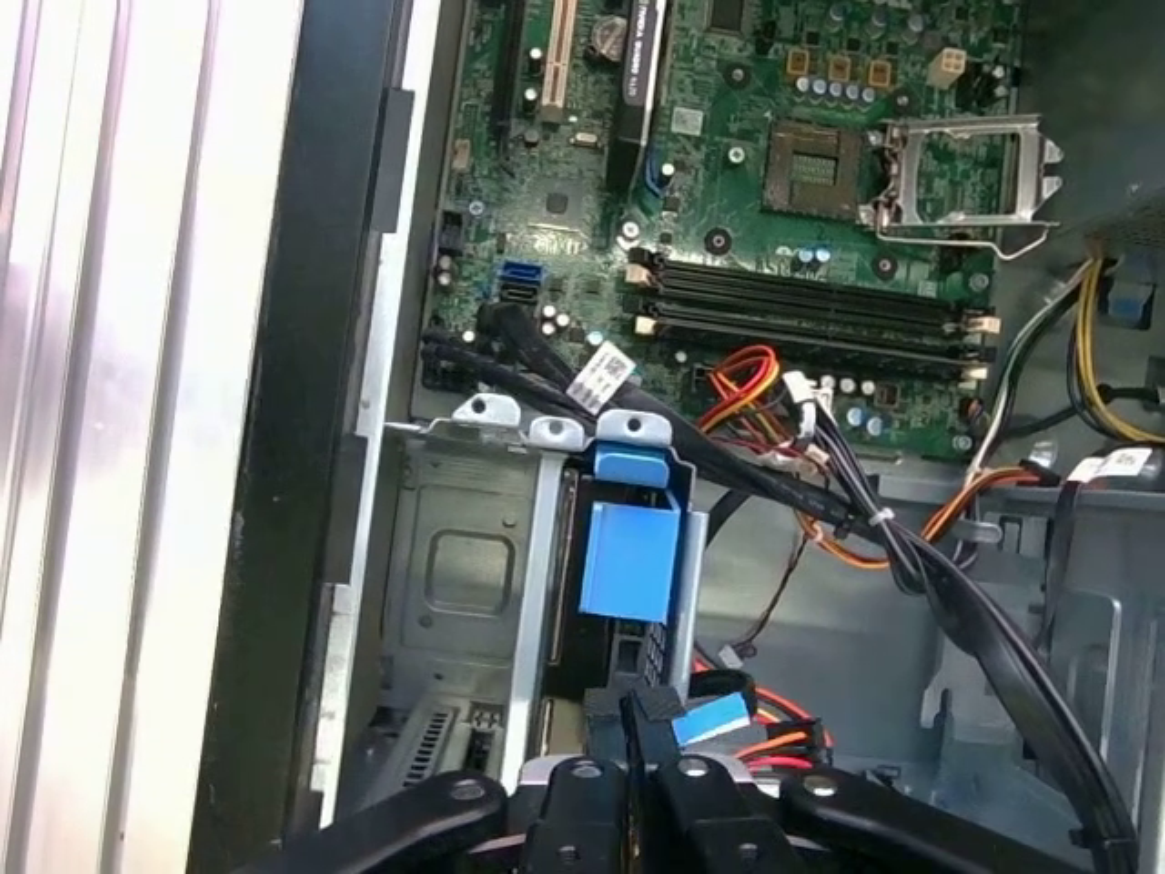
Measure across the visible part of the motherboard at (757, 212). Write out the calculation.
Real size: about 23.4 cm
Opposite edges: (445, 189), (988, 230)
Size in the image = sqrt((988 - 445)^2 + (230 - 189)^2) = 545 px
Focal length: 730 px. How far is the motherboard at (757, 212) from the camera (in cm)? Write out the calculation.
Depth = focal length * real size / size in the image = 730 * 23.4 / 545 = 31.3 cm
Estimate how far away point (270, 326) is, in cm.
14.9
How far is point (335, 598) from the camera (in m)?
0.155
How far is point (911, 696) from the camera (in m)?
0.332
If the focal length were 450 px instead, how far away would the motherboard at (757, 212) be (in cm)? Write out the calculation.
Depth = focal length * real size / size in the image = 450 * 23.4 / 545 = 19.3 cm
